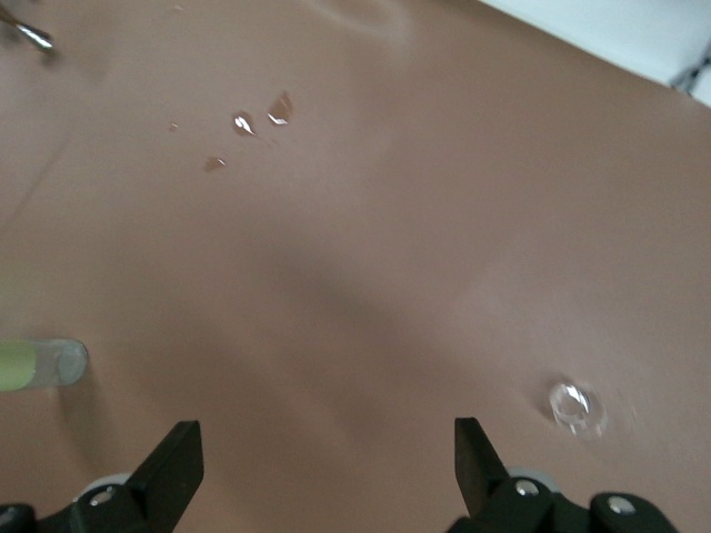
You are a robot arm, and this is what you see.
real distance point (532, 222) to point (171, 483)	0.48 m
depth of point (532, 222)	0.51 m
point (59, 249) depth estimate	0.74 m
z offset point (72, 46) from point (316, 448)	0.27 m
point (156, 464) vs point (294, 293) closest	point (156, 464)
point (171, 483) depth (from camera)	0.12 m
real distance point (72, 46) to point (59, 249)	0.40 m
